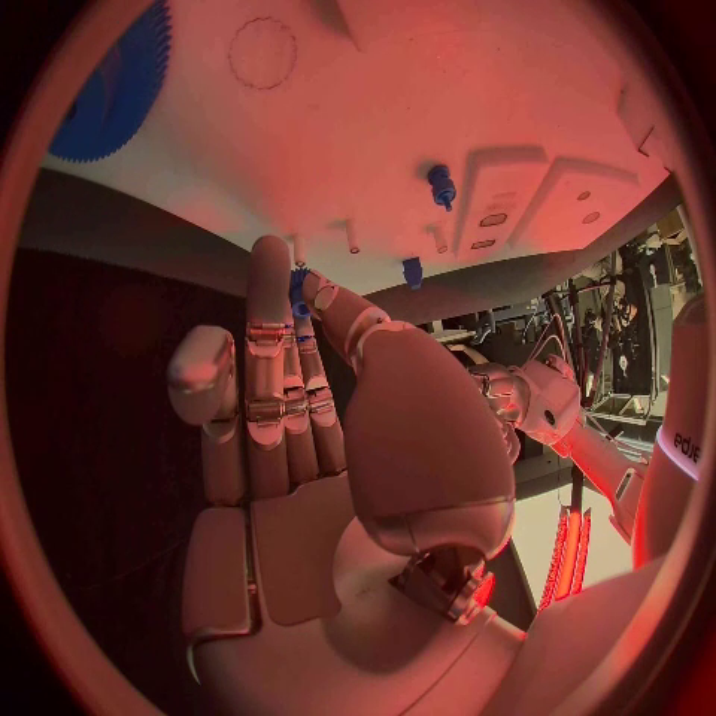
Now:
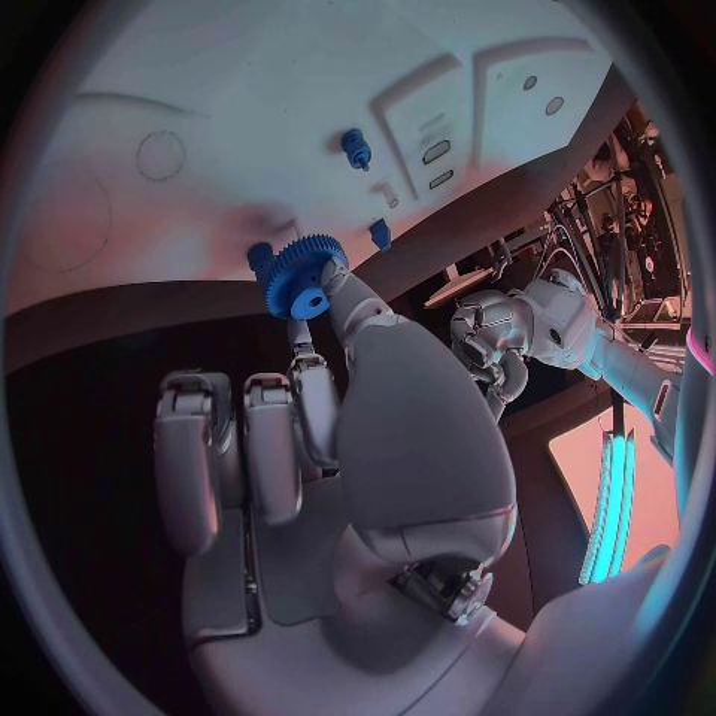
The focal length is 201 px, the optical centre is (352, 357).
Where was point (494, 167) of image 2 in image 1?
[523, 249]
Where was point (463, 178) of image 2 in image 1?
[497, 249]
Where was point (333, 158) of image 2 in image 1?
[414, 182]
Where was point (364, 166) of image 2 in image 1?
[447, 205]
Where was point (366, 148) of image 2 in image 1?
[452, 190]
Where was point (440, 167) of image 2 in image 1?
[488, 234]
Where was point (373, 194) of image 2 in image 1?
[424, 232]
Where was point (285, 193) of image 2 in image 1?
[357, 190]
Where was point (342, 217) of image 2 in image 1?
[388, 241]
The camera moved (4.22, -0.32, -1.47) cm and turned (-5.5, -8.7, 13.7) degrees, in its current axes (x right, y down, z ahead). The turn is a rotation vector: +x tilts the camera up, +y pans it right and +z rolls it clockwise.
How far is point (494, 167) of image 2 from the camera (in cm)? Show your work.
Same point in image 1: (523, 249)
Lens distortion: too large to triangulate
Depth by eye ≈ 14.3 cm
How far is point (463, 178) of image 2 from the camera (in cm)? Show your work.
Same point in image 1: (497, 249)
Lens distortion: too large to triangulate
Depth by eye ≈ 14.9 cm
